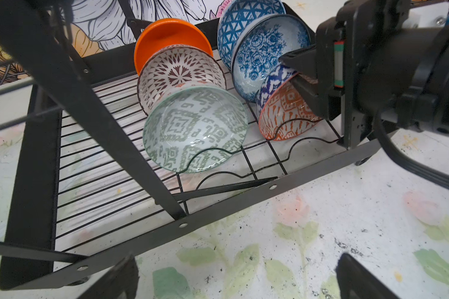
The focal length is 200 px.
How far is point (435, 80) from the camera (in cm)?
10.9
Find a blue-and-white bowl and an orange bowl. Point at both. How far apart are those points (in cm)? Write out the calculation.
Blue-and-white bowl: at (278, 34), depth ≈ 29.3 cm
Orange bowl: at (168, 31), depth ≈ 29.7 cm
Difference across the image ≈ 16.1 cm
Depth difference = 29.7 - 29.3 = 0.4 cm
Total distance = √(difference across the image² + depth difference²) = √(16.1² + 0.4²) = 16.1 cm
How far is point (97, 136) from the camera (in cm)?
8.6
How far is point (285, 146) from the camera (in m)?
0.298
